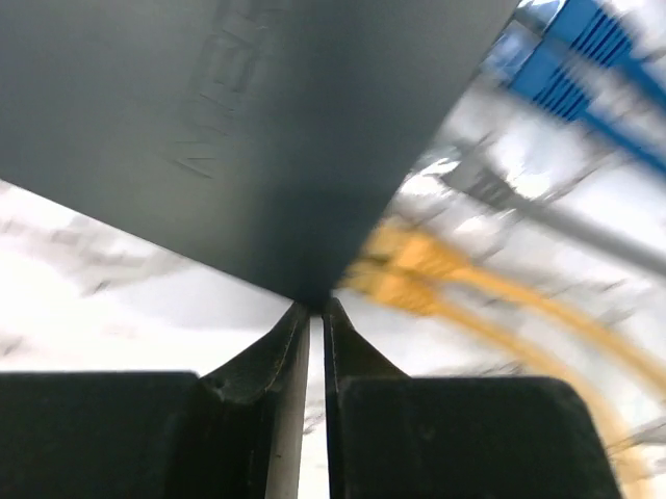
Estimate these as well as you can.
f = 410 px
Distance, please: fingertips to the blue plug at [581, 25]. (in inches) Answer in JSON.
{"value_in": 4.4}
